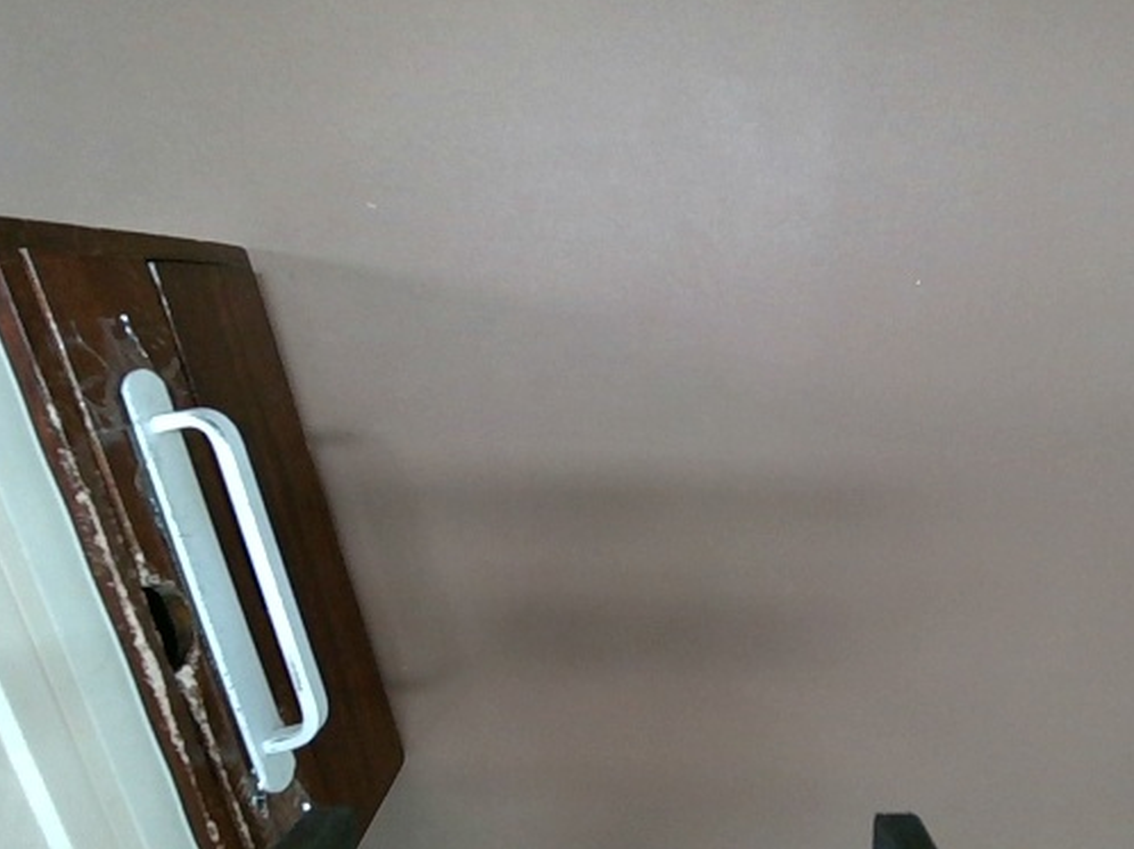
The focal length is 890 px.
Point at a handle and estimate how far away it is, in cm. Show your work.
Position in the image: (267, 736)
Endpoints: (178, 410), (297, 747)
Size in the image = √((297 − 178)² + (747 − 410)²) = 357 px
True size ≈ 16.9 cm
Distance from the camera = focal length × true size ÷ size in the image = 890 × 16.9 ÷ 357 = 42.1 cm
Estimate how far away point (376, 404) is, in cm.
55.6
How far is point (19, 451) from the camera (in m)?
0.330
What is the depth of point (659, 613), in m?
0.597
